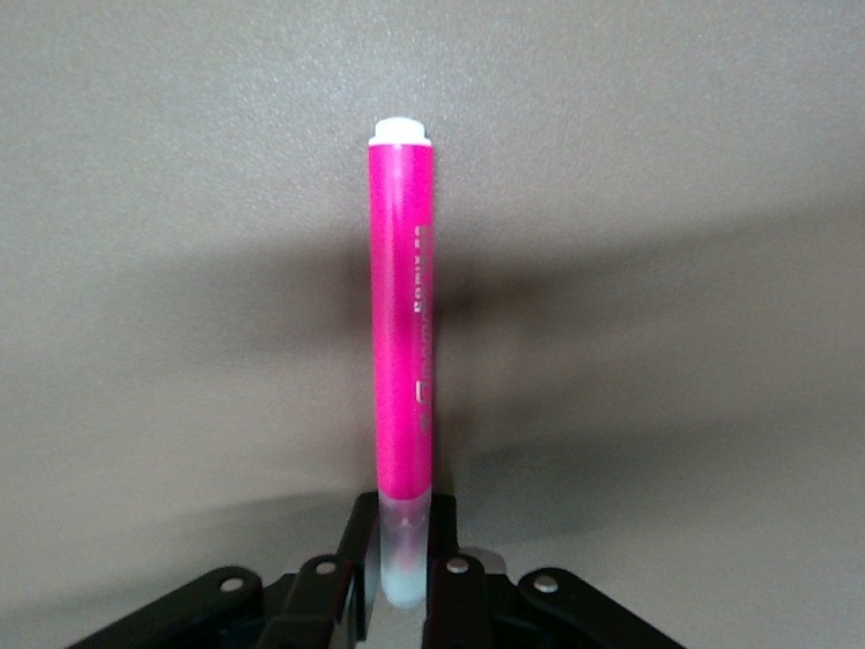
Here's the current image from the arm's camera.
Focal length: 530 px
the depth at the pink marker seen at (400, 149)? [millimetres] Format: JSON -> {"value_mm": 112}
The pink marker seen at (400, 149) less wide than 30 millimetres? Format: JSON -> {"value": true}
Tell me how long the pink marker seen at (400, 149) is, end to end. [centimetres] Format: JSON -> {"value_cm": 12.8}
